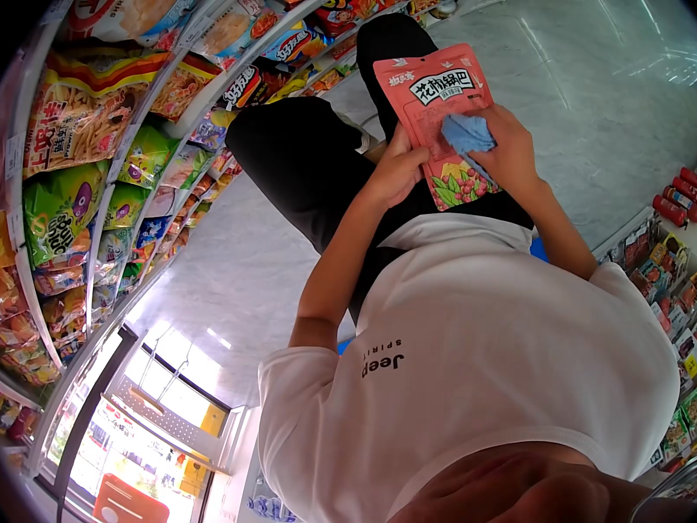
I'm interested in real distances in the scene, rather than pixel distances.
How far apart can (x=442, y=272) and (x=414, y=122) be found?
21.9 centimetres

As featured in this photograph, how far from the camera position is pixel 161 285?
1616mm

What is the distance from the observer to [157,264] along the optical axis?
3.619 ft

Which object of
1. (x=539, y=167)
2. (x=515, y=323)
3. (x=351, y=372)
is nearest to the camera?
(x=515, y=323)

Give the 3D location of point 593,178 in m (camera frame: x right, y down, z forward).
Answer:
(1.379, -0.486, 0.980)

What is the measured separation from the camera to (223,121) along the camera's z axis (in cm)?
56.7

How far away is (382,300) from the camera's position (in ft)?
1.17

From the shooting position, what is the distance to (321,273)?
411mm

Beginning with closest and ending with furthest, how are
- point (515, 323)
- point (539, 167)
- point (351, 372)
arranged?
point (515, 323)
point (351, 372)
point (539, 167)

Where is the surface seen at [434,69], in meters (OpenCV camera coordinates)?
(0.123, -0.288, 0.310)

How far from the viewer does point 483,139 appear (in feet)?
0.92

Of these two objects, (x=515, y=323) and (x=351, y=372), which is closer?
(x=515, y=323)

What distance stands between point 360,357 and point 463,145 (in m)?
0.28

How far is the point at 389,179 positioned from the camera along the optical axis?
1.131 ft

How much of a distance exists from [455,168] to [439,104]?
97 mm

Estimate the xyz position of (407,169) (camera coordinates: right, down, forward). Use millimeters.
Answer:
(78, -124, 339)

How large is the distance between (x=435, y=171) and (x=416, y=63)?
0.18 m

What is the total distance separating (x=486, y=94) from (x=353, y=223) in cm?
29.7

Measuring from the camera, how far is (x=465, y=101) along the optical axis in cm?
31.0

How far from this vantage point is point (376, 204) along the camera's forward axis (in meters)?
0.36

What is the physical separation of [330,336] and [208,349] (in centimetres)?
211.8

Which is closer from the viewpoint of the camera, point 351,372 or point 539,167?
point 351,372
